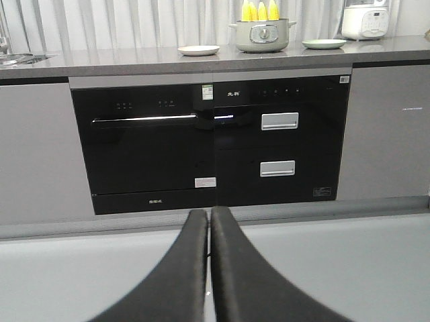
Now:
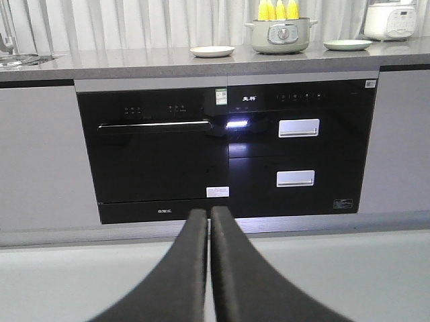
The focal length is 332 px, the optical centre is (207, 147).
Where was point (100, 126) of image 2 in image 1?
[93, 121]
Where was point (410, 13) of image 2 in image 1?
[382, 14]
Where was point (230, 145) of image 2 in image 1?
[217, 138]
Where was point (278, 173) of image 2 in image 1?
[261, 163]
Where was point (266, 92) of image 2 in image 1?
[249, 87]
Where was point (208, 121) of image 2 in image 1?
[196, 115]
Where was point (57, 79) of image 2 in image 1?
[52, 76]
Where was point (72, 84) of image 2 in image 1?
[67, 81]
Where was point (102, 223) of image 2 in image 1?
[96, 213]
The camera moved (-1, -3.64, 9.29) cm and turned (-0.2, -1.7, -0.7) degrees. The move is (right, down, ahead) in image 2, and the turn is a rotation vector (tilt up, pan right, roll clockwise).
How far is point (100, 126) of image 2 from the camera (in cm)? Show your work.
In image 1: (93, 121)
Lens distortion: small
Corrected for the turn = (93, 121) rotated by (0.2, 1.7, 0.7) degrees = (104, 119)
Shift in y = 119 − 126 = -7 px, too small to triangulate
Depth ≈ 131.1 cm
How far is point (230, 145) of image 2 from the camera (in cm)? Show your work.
In image 1: (217, 138)
Lens distortion: small
Corrected for the turn = (217, 138) rotated by (0.2, 1.7, 0.7) degrees = (227, 137)
Shift in y = 137 − 145 = -8 px, too small to triangulate
Depth ≈ 138.3 cm
